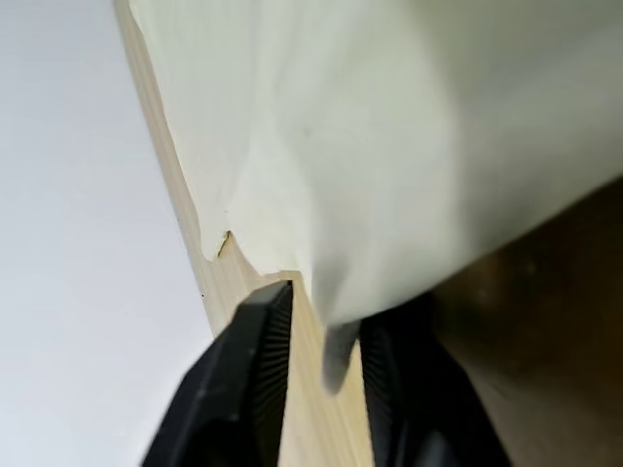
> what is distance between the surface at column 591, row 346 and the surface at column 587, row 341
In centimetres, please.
0.1
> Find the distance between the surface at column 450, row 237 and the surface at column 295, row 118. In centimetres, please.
7.2
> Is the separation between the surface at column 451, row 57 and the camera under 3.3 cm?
no
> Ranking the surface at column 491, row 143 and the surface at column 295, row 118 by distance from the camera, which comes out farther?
surface at column 295, row 118
